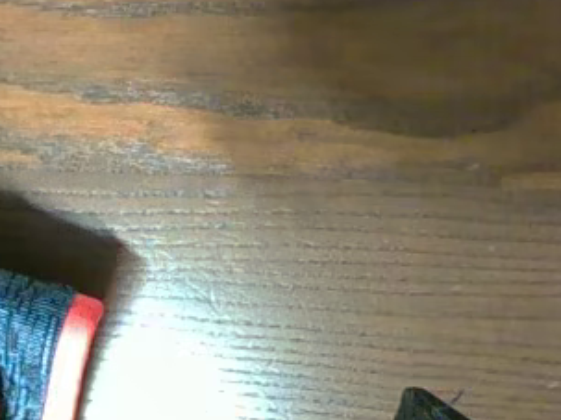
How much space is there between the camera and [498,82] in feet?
0.596

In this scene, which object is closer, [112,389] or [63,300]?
[63,300]

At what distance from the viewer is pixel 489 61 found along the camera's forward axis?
0.594 ft

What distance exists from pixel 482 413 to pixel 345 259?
60 millimetres

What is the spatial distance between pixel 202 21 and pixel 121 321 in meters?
0.097

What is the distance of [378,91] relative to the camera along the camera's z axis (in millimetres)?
182

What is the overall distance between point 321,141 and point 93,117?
0.070m

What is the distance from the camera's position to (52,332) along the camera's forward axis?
0.523 feet

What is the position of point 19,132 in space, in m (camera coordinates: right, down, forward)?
(-0.083, -0.025, 0.181)

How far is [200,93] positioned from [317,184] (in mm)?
44

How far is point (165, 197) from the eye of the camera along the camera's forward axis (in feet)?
0.602

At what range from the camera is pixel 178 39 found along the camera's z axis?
180 mm

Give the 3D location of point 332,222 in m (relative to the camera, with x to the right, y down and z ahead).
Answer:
(0.014, 0.004, 0.185)

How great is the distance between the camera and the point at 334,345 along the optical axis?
18.8 centimetres

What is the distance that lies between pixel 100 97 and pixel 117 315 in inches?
2.73

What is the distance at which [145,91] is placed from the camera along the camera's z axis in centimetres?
18.1

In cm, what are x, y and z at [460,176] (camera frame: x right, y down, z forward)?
(5.0, -0.9, 18.4)

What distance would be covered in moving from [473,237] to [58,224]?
0.411 ft

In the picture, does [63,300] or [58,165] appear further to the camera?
[58,165]

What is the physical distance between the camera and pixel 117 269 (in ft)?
0.608

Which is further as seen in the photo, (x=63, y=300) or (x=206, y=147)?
(x=206, y=147)
